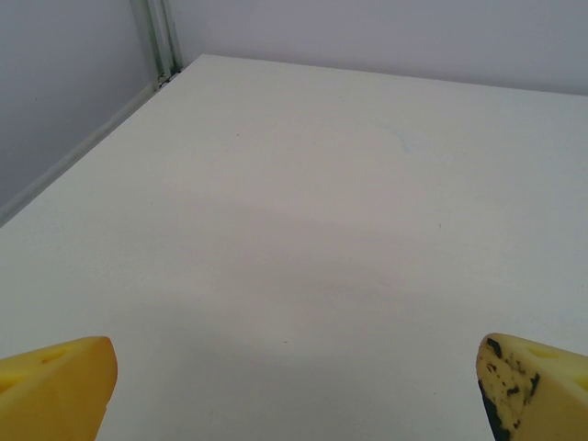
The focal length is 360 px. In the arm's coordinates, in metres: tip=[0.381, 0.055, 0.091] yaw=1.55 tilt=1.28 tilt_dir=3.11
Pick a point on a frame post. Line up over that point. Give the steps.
Frame post: pixel (161, 41)
Spot straight below the gripper: below the picture
Error right in the picture ≈ -0.162 m
Error up in the picture ≈ 0.409 m
Picture right, in the arm's axes = (cos(yaw), sin(yaw)) = (cos(1.55), sin(1.55)) = (0.021, 1.000)
Picture up, in the arm's axes = (-sin(yaw), cos(yaw)) = (-1.000, 0.021)
Move = error right × picture right + error up × picture up = -0.162 × (0.021, 1.000) + 0.409 × (-1.000, 0.021) = (-0.412, -0.153) m
New position = tip + move = (0.381, 0.055) + (-0.412, -0.153) = (-0.031, -0.098) m
Distance to move = √((-0.412)² + (-0.153)²) = 0.439 m
Lined up before the move (within 0.02 m)? 0.439 ≥ 0.02, so no
